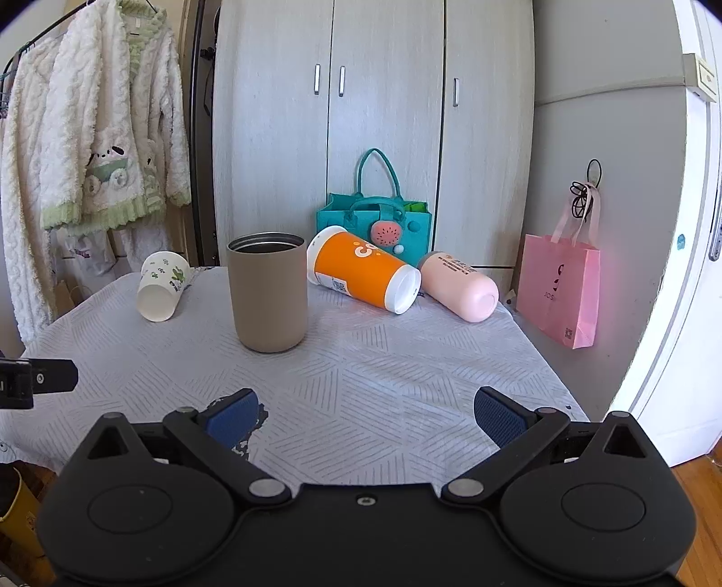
longest side of the tan tumbler at x=267, y=291 (centimeters)	12
estimated width of the pink bottle at x=460, y=286 (centimeters)	6
the pink paper bag at x=560, y=289 depth (from camera) (centimeters)	78
the tan tumbler at x=267, y=291 span across (centimeters)	7
the orange cup at x=363, y=269 depth (from camera) (centimeters)	39
camera proximity the pink bottle at x=460, y=286 vs the teal felt bag at x=369, y=221	pink bottle
distance from the orange cup at x=363, y=269 to the pink bottle at x=460, y=286 (centimeters)	11
